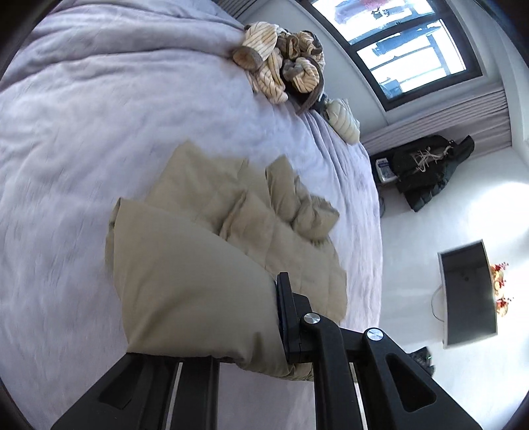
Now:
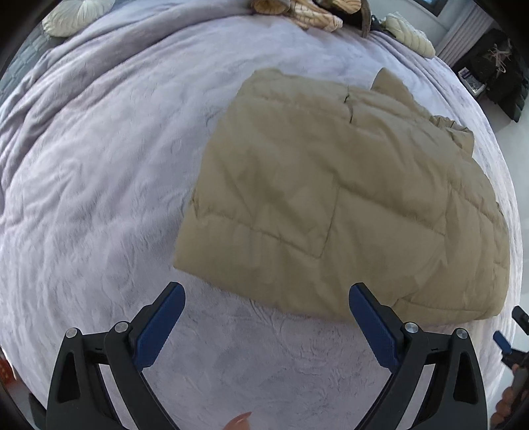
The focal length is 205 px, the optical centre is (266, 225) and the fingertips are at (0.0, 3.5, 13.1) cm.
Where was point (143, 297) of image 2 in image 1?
[80, 256]
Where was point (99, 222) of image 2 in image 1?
[57, 191]
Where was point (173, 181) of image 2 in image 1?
[118, 186]
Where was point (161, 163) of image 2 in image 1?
[114, 170]
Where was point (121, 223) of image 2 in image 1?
[77, 200]
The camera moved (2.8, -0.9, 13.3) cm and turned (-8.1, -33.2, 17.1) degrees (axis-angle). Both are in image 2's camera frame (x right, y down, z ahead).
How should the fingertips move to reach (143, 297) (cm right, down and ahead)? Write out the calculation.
Match in image 1: (80, 256)
Lens distortion: too large to triangulate
Depth ≈ 15.5 cm
Right of the camera ≈ -11.3 cm
Down from the camera ≈ 6.6 cm
Offset = (right, down, depth) - fingertips = (-11.3, 6.6, 15.5) - (0.0, 3.5, 13.1) = (-11.3, 3.1, 2.4) cm
Between the fingers? no
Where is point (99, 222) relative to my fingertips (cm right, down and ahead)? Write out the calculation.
Match in image 1: (57, 191)
Lens distortion: too large to triangulate
Depth ≈ 17.4 cm
Right of the camera ≈ -19.0 cm
Down from the camera ≈ -0.4 cm
Offset = (right, down, depth) - fingertips = (-19.0, -0.4, 17.4) - (0.0, 3.5, 13.1) = (-19.0, -3.9, 4.3) cm
Between the fingers? no
